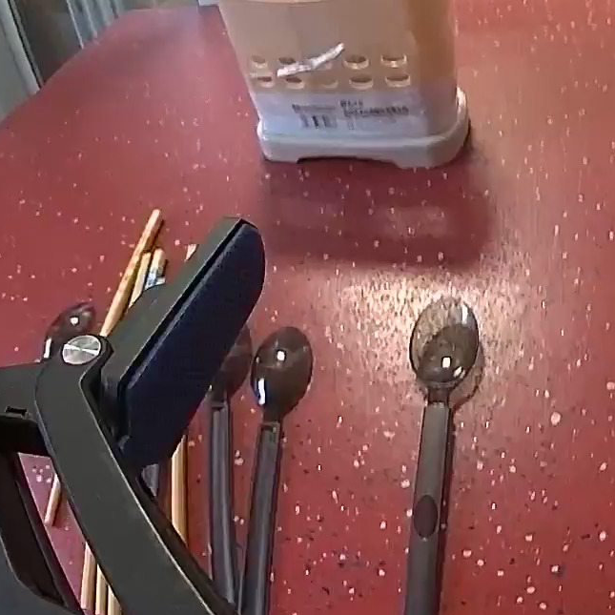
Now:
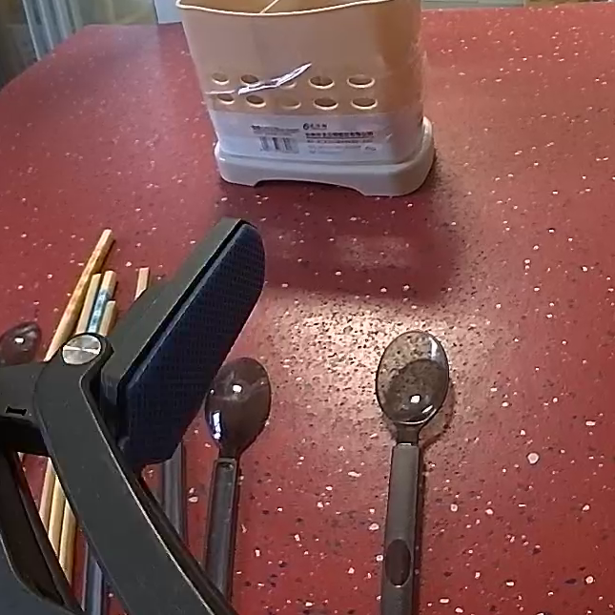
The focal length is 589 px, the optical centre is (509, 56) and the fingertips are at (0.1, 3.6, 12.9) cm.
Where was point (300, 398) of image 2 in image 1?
[340, 363]
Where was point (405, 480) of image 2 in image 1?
[435, 439]
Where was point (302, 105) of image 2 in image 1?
[339, 83]
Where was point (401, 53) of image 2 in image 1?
[434, 30]
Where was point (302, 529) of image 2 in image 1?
[339, 486]
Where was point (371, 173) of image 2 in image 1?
[407, 146]
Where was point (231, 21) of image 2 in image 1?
[267, 7]
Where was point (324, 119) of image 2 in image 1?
[361, 96]
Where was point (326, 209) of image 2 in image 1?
[365, 181]
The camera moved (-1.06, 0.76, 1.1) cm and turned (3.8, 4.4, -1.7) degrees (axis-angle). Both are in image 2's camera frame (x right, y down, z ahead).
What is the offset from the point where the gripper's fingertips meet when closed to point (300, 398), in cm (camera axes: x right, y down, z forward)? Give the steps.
Match in image 1: (340, 363)
Lens distortion: too large to triangulate
Depth by eye ≈ 22.0 cm
Right of the camera ≈ -9.4 cm
Down from the camera ≈ 15.3 cm
From the fingertips = (right, down, depth) - fingertips = (-9.4, 15.3, 22.0) - (0.1, 3.6, 12.9) = (-9.5, 11.7, 9.1) cm
Would the fingertips close on that exact spot? no
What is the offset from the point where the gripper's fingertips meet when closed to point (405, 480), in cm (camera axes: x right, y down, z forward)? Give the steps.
Match in image 1: (435, 439)
Lens distortion: too large to triangulate
Depth by eye ≈ 18.2 cm
Right of the camera ≈ -4.0 cm
Down from the camera ≈ 16.4 cm
From the fingertips = (right, down, depth) - fingertips = (-4.0, 16.4, 18.2) - (0.1, 3.6, 12.9) = (-4.1, 12.8, 5.3) cm
Would the fingertips close on that exact spot? no
